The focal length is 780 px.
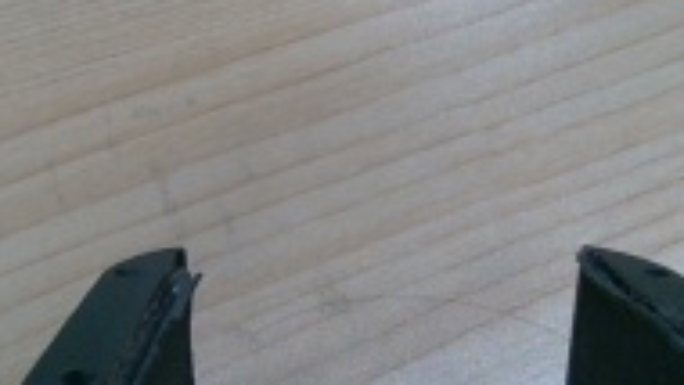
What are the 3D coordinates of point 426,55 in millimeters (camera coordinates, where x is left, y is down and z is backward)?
(-17, -28, -169)

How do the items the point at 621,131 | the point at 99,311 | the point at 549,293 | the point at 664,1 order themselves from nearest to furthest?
the point at 99,311 < the point at 549,293 < the point at 621,131 < the point at 664,1

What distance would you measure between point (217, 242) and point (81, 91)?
4.9 cm

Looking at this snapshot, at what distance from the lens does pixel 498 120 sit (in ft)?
0.52

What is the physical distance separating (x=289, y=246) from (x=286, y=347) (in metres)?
0.02

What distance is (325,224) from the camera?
5.68 inches

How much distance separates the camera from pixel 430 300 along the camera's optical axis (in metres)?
0.14

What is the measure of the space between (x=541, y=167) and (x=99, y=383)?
0.10 m

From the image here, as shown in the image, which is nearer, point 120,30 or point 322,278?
point 322,278

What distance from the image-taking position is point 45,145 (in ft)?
0.51

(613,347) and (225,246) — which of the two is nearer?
(613,347)

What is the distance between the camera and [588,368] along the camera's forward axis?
9.5cm

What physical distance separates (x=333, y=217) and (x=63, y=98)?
64 millimetres

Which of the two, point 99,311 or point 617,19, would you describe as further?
point 617,19

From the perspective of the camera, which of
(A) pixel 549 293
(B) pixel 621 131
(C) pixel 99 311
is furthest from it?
(B) pixel 621 131

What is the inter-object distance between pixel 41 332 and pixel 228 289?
3.3 centimetres

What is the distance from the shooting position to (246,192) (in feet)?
0.49

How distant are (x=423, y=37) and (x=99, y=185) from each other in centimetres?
7.5

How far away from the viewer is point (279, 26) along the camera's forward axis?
0.570 ft

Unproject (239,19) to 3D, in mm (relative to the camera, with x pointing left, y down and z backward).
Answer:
(23, -38, -175)

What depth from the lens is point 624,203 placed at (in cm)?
14.7

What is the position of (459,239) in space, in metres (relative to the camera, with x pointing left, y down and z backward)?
(-0.021, 0.009, -0.142)

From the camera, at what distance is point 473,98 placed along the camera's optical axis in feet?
0.53
